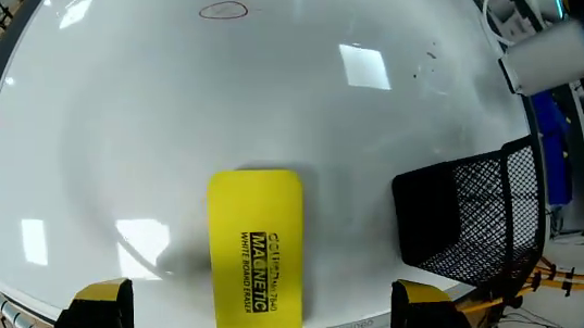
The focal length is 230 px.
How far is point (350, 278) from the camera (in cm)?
14.3
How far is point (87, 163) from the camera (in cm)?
13.6
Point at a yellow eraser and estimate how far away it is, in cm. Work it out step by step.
Pixel: (255, 206)
Edges: (212, 264), (301, 262)
Span in pixels = √((301 − 212)² + (264 − 262)²) = 89 px
Physical span ≈ 4.7 cm
Depth = focal length × physical span / span in pixels = 230 × 4.7 / 89 = 12.1 cm
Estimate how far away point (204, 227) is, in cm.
13.9
